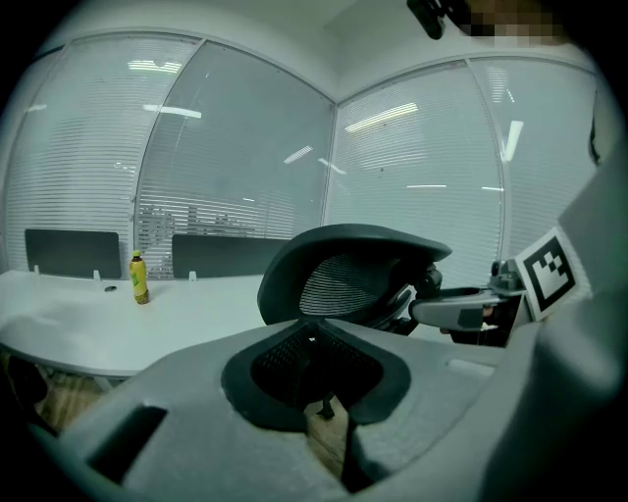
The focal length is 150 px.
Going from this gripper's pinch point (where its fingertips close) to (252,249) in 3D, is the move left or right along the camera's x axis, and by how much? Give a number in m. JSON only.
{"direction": "left", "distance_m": 0.399}

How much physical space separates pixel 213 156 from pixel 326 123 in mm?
1047

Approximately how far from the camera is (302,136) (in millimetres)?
1025

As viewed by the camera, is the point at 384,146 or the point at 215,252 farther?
the point at 384,146

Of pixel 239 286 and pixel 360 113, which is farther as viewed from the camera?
pixel 360 113

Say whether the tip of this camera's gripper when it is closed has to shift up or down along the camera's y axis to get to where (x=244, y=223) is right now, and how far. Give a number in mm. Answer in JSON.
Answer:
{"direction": "up", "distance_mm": 206}

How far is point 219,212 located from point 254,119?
0.68 meters

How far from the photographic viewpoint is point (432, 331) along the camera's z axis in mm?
611

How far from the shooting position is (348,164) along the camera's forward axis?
3.522 feet

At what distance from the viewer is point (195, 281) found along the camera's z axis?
2.227 ft

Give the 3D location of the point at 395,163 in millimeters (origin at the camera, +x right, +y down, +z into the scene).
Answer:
(514, -533, 794)

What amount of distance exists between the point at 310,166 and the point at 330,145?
342 mm

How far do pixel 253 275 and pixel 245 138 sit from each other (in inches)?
35.21

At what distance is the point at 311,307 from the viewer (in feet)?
0.58

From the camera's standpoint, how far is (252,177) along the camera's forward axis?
856 mm

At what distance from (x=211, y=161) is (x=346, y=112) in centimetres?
123.7

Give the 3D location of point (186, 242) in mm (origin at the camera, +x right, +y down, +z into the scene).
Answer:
(-685, -25, 651)

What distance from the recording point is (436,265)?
2.084 ft

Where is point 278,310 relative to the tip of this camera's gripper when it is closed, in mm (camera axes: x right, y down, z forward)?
(-49, 18, 47)

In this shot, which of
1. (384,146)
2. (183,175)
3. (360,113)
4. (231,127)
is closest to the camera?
(183,175)

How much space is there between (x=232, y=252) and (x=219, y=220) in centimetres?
20.6

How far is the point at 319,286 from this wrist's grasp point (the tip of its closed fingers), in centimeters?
6.6

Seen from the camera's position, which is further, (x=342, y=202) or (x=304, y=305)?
(x=342, y=202)

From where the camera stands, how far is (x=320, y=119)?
1094 mm

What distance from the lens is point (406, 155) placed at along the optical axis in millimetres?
738

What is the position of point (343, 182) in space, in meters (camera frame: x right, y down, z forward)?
(0.233, -0.513, 1.109)

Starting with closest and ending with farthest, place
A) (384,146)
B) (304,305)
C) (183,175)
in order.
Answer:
(304,305) → (183,175) → (384,146)
